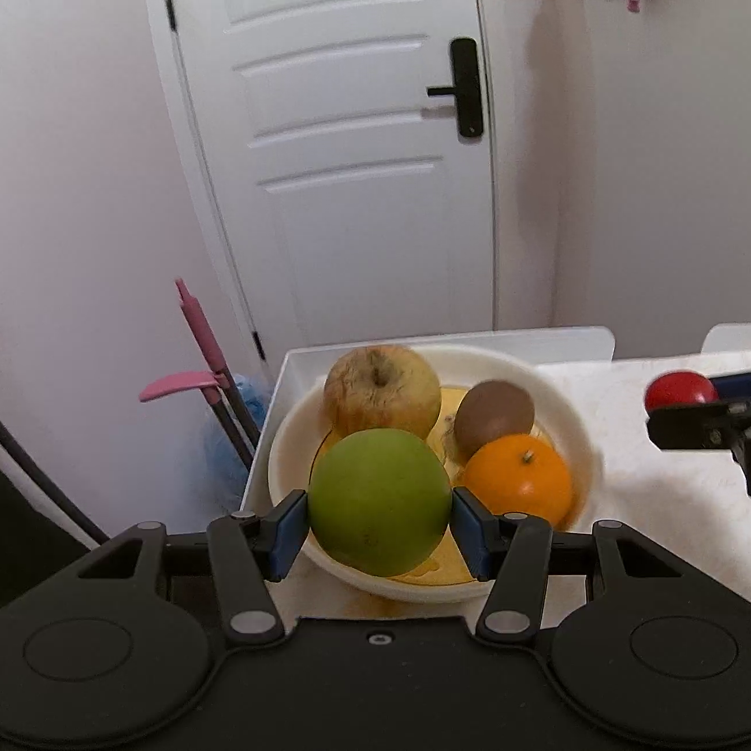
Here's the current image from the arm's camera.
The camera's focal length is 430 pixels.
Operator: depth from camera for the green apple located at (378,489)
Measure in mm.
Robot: 127 mm
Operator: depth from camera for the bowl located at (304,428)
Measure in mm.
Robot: 286 mm
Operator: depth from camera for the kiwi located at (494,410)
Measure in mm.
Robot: 260 mm
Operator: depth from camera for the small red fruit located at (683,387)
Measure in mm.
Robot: 146 mm
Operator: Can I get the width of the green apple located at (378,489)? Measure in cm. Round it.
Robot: 5 cm
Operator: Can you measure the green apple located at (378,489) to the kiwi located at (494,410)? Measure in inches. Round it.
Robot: 6 in
